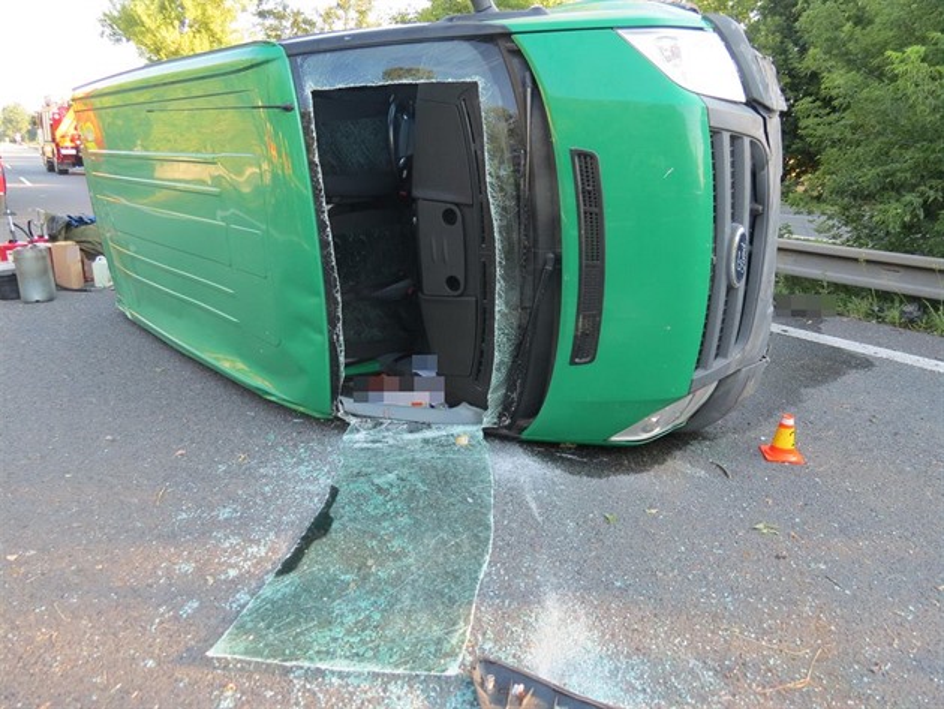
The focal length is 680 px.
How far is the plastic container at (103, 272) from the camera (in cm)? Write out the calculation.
Endpoints: (97, 256), (105, 288)
Physical size ≈ 31.5 cm
Apparent size = √((105 − 97)² + (288 − 256)²) = 33 px
Depth = focal length × physical size ÷ apparent size = 680 × 31.5 ÷ 33 = 649.1 cm
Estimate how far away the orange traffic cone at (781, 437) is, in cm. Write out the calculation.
Endpoints: (786, 413), (786, 464)
Physical size ≈ 23.4 cm
Apparent size = 464 − 413 = 51 px
Depth = focal length × physical size ÷ apparent size = 680 × 23.4 ÷ 51 = 312.0 cm
